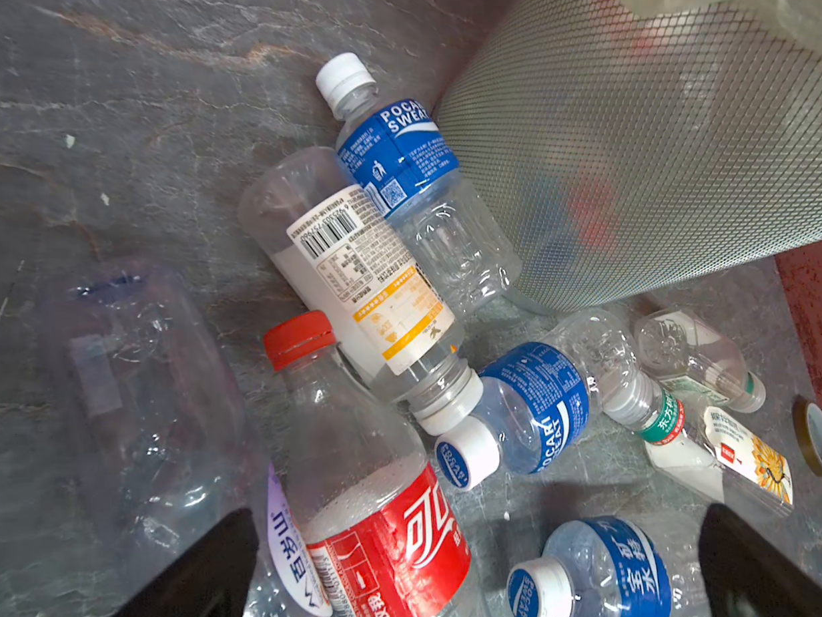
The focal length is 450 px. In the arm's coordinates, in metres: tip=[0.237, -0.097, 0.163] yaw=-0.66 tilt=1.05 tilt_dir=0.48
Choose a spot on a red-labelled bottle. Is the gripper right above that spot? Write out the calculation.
Red-labelled bottle: pixel (389, 544)
Spot straight below the gripper: (297, 522)
Gap right in the picture ≈ 0.031 m
Gap up in the picture ≈ -0.007 m
Picture right, in the arm's axes = (cos(yaw), sin(yaw)) = (cos(-0.66), sin(-0.66)) = (0.790, -0.613)
Picture up, in the arm's axes = (-sin(yaw), cos(yaw)) = (0.613, 0.790)
Move = gap right × picture right + gap up × picture up = 0.031 × (0.790, -0.613) + (-0.007) × (0.613, 0.790) = (0.020, -0.025) m
Target = tip + move = (0.237, -0.097) + (0.020, -0.025) = (0.257, -0.122) m
Length of the move = √(0.020² + (-0.025)²) = 0.032 m
Lined up (within 0.02 m)? 0.032 ≥ 0.02, so no
